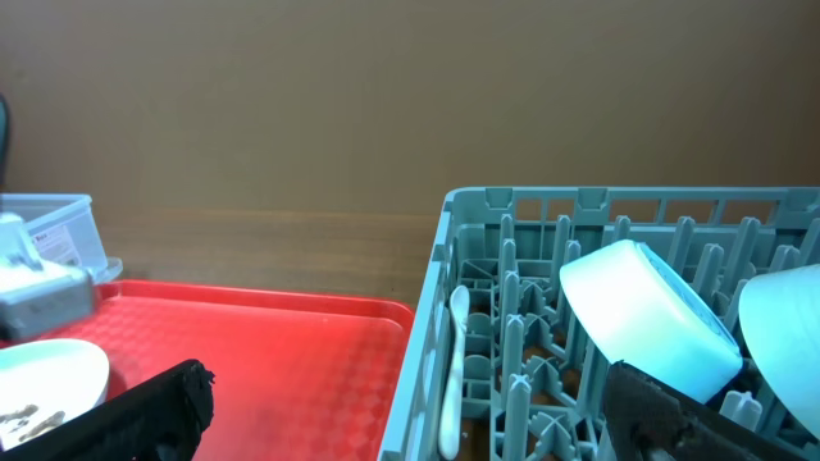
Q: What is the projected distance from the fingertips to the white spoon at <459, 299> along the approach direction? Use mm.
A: Something like 240 millimetres.
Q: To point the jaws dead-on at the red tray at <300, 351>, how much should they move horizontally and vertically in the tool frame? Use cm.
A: The sideways and vertical offset from the gripper's axis to the red tray at <300, 351> is 10.0 centimetres to the left and 19.3 centimetres down.
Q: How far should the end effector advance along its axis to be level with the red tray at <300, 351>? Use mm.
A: That'd be 232 millimetres.
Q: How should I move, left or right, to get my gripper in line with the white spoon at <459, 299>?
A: Right, as far as I can tell.
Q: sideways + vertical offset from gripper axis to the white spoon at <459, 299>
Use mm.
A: Move the gripper 46 millimetres to the right and 140 millimetres down.
